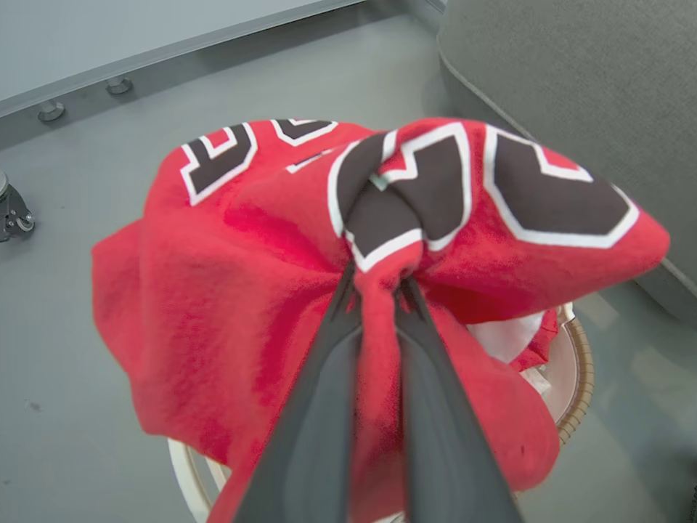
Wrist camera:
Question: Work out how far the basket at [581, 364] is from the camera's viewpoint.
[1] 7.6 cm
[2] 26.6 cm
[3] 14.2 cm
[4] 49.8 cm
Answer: 2

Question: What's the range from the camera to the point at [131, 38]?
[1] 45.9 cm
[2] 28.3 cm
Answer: 1

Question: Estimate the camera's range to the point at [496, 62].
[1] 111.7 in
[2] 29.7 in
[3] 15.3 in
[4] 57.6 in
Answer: 3

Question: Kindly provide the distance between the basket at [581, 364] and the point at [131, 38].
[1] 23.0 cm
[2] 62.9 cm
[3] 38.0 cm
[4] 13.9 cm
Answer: 2

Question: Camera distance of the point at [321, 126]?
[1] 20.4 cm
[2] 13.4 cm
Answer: 2

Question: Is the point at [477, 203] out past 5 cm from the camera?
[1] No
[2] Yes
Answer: 2

